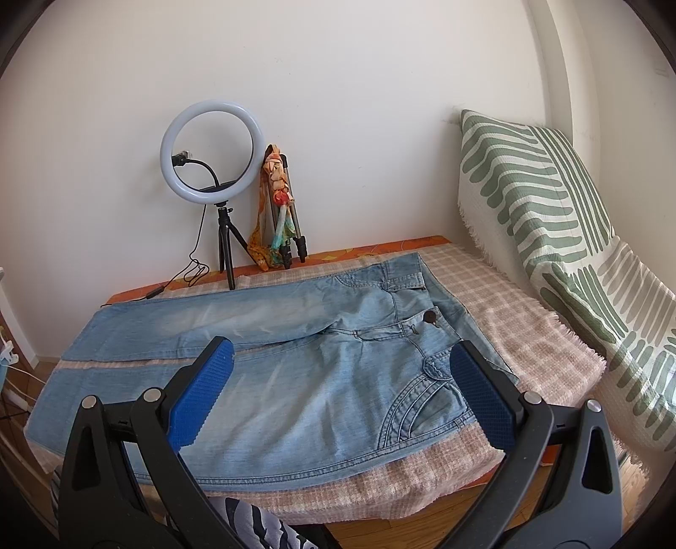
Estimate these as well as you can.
1. Estimate the distance from the camera to the striped green cushion at x=549, y=220. Roughly is fine. Answer in a sentence.
The camera is separated from the striped green cushion at x=549, y=220 by 51 centimetres.
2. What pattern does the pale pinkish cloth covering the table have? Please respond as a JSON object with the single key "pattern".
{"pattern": "checked"}
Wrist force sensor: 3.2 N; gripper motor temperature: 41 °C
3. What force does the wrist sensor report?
The wrist force sensor reports 3.2 N.
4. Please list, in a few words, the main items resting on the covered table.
Denim jeans, ring light on tripod, colourful scarf
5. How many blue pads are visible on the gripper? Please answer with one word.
Two
